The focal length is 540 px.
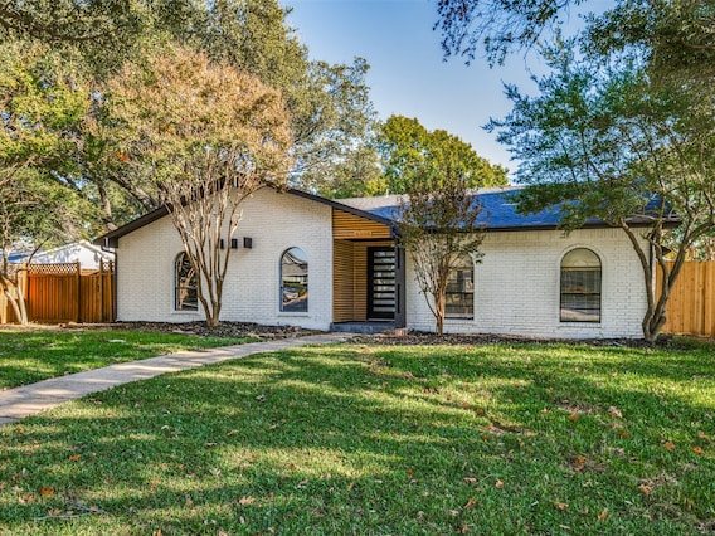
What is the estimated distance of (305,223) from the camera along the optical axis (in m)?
14.1

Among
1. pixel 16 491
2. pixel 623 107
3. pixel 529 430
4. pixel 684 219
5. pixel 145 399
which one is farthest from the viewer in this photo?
pixel 684 219

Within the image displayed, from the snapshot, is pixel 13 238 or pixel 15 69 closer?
pixel 15 69

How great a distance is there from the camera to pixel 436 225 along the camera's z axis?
1130 centimetres

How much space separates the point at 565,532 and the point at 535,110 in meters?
9.13

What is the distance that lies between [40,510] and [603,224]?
11450 millimetres

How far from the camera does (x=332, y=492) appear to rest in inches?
135

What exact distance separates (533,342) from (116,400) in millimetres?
7790

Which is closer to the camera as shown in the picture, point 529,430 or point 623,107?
point 529,430

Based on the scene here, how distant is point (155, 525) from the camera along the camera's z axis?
2.98 metres

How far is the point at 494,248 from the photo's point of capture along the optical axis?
12.9m

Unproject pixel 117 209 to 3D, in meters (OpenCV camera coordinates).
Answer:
(-11.74, -2.86, 25.94)

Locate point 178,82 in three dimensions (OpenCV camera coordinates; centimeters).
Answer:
(-376, -389, 1115)

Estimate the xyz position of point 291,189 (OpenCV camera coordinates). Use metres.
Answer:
(-1.72, -2.04, 13.87)

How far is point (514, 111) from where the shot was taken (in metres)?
11.0

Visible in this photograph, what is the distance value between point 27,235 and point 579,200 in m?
15.6

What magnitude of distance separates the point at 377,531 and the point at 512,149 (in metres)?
9.68

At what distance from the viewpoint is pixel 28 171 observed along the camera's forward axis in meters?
12.8

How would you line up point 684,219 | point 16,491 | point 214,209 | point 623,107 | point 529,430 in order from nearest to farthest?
point 16,491
point 529,430
point 623,107
point 684,219
point 214,209

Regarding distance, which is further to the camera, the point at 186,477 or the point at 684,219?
the point at 684,219

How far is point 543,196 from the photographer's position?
10852 mm

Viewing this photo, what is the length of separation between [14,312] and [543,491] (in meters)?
17.9

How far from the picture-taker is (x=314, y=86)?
2274cm
